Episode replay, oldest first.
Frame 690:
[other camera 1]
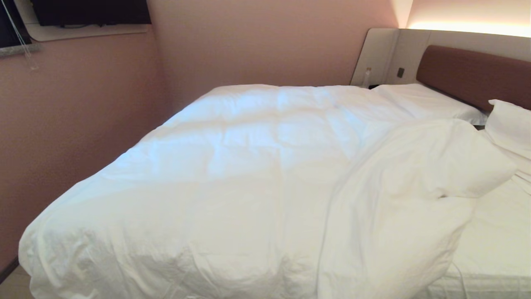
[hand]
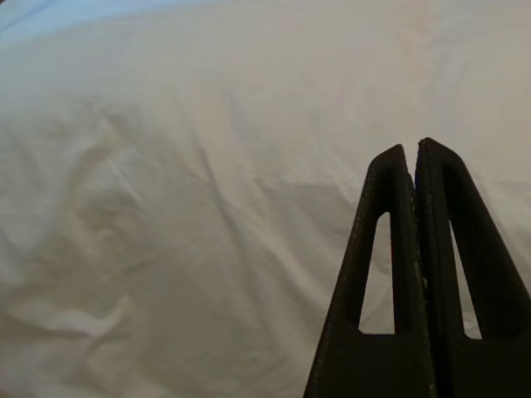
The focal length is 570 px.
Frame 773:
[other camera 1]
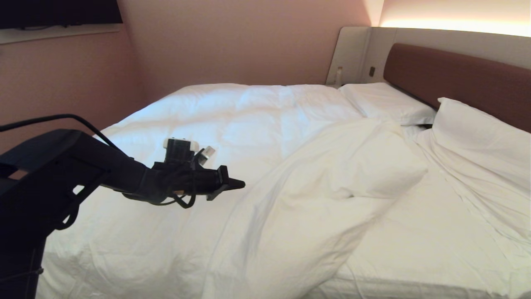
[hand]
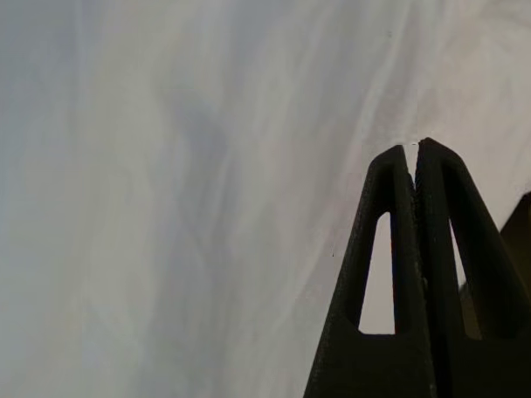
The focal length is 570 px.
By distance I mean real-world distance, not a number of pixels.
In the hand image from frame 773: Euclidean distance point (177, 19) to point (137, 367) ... 0.137 m
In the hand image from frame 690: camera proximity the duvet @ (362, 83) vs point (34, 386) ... the duvet @ (362, 83)
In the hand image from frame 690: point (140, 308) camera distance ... 0.625 m
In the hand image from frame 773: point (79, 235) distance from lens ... 0.212 m
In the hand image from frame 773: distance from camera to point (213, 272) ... 0.233 m
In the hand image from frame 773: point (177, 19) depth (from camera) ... 0.212 m
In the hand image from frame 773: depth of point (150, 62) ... 0.211 m
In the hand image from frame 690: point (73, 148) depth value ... 0.585 m
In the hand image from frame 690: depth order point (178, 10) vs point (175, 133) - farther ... point (178, 10)
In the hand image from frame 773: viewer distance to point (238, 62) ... 0.219 m
